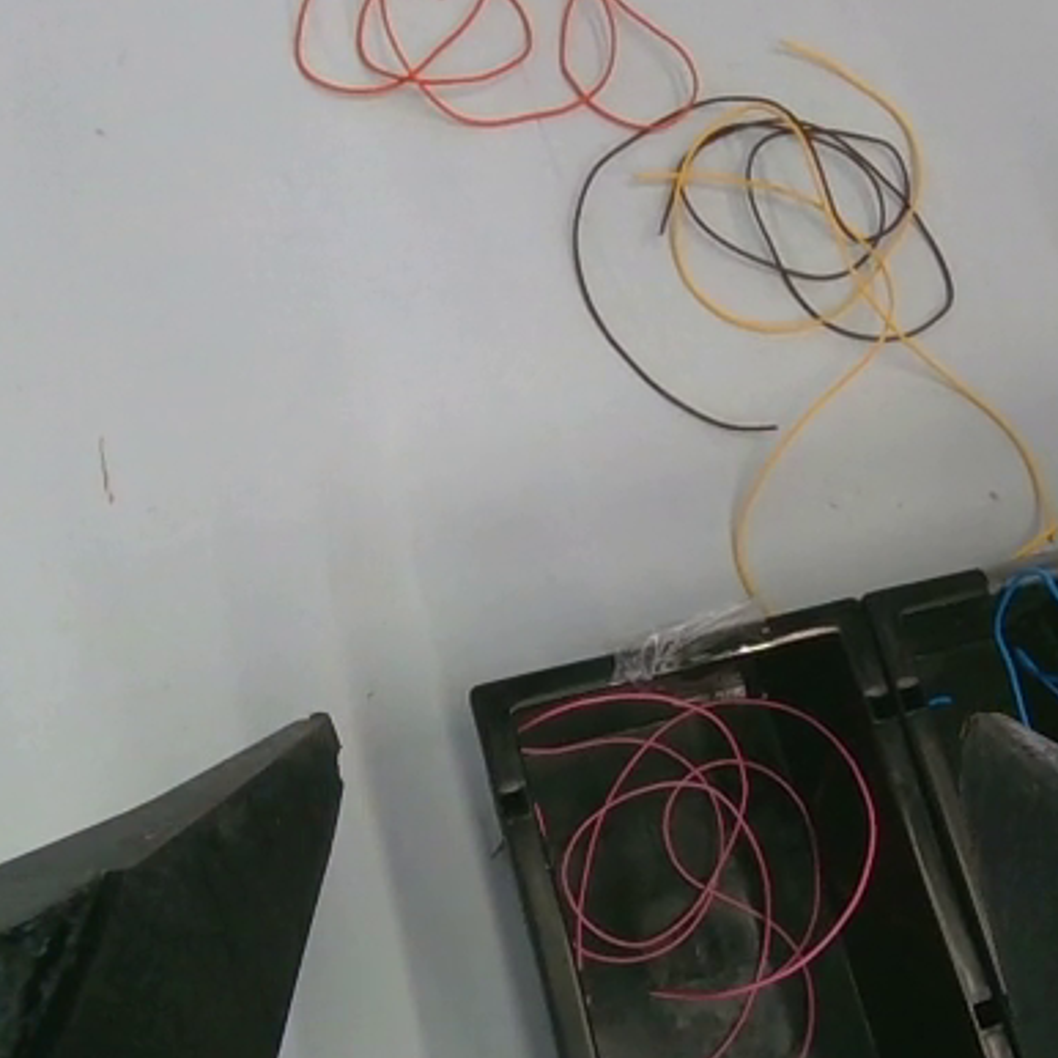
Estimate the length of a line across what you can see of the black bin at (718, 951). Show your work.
Physical span: about 11.7 cm
Opposite edges: (547, 992), (958, 896)
Span in pixels = sqrt((958 - 547)^2 + (992 - 896)^2) = 422 px
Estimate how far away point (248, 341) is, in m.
0.397
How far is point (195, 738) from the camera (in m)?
0.351
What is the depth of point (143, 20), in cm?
43.2
